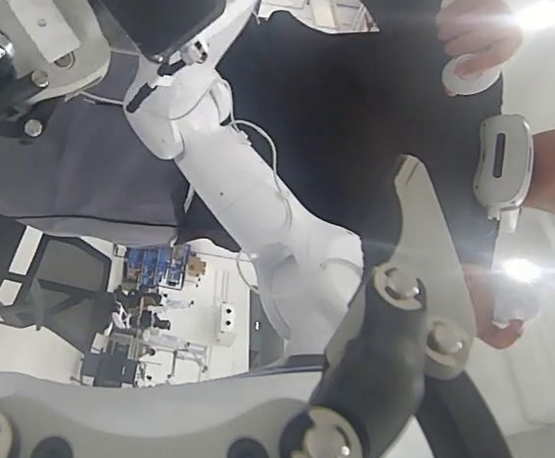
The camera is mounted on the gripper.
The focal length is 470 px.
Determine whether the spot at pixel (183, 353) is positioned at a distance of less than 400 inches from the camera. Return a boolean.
true
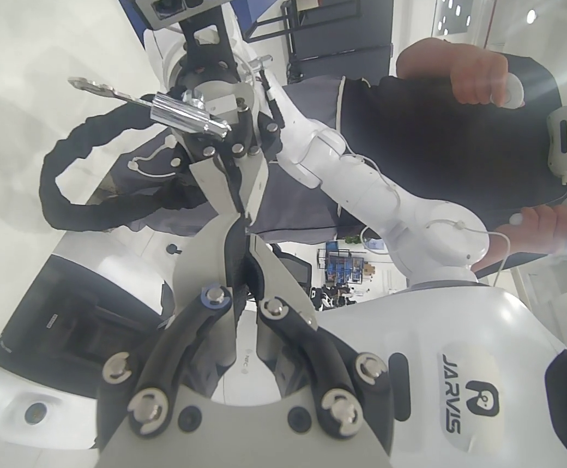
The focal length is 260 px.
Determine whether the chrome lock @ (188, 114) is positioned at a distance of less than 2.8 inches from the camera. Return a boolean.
false
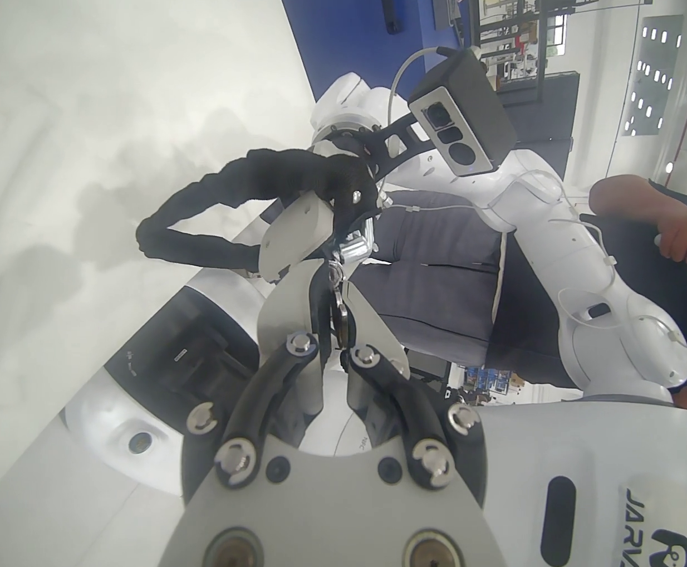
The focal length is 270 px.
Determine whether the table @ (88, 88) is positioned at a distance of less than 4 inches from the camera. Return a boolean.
false
